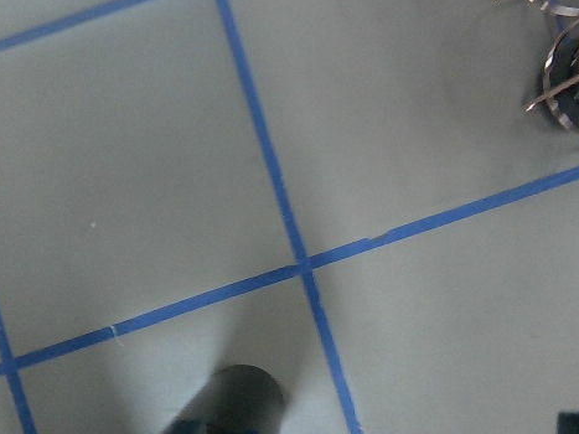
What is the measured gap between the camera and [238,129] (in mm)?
452

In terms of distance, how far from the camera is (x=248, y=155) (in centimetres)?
45.1

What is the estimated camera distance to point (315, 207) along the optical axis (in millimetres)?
446

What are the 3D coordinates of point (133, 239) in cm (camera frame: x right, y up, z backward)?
(-12.1, -1.8, -45.9)

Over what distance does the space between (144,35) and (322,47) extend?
14.0 cm

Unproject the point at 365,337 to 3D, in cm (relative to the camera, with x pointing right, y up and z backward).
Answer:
(5.9, -9.4, -44.3)

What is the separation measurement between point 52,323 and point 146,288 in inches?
3.09

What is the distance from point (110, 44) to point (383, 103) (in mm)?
218

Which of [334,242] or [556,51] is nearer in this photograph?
[556,51]

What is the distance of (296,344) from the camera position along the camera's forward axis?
0.448 meters

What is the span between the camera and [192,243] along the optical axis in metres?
0.455

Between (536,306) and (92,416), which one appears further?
(92,416)

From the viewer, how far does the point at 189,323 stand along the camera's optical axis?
0.456 meters

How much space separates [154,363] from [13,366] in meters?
0.111

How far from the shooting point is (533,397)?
16.96 inches

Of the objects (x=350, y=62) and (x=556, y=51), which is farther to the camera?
(x=350, y=62)

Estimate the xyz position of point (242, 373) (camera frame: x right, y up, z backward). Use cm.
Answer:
(-3.4, -11.5, -42.7)

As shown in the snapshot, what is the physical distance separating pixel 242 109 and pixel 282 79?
1.52 inches

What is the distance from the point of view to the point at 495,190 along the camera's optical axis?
433 mm

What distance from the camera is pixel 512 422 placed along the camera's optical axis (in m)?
0.432

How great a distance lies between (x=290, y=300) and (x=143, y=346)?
0.120 metres

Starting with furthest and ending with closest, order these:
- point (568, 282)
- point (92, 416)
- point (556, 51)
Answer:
point (92, 416) > point (568, 282) > point (556, 51)

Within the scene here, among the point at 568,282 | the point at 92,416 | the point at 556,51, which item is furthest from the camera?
the point at 92,416
